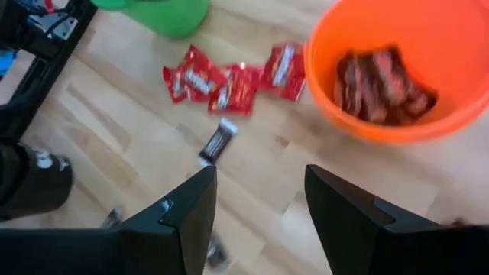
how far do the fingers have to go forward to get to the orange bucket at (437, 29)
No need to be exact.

That'd be 16 cm.

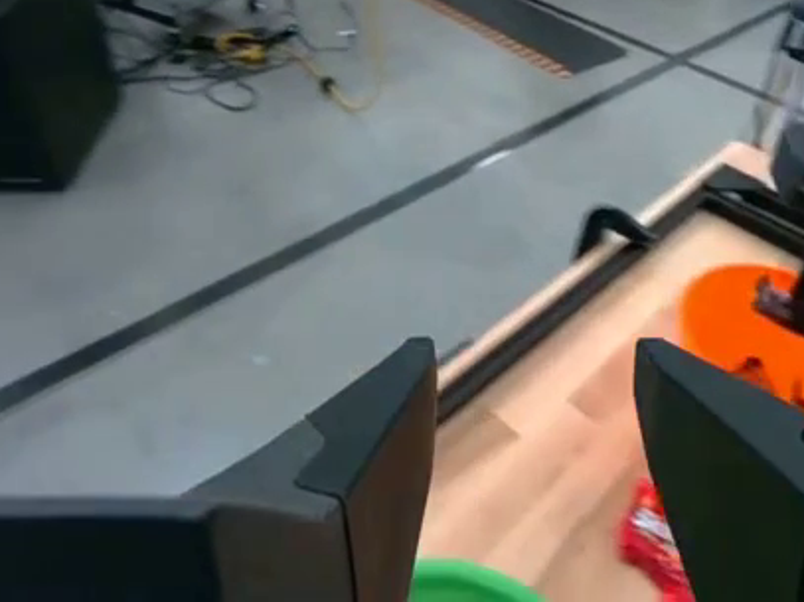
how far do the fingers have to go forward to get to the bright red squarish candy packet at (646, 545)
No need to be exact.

That'd be 25 cm.

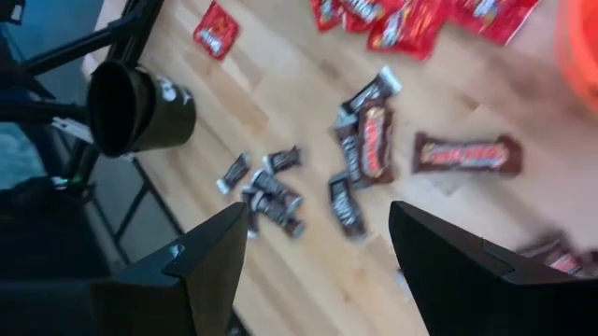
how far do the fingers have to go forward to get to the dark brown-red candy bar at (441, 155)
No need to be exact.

That'd be 19 cm.

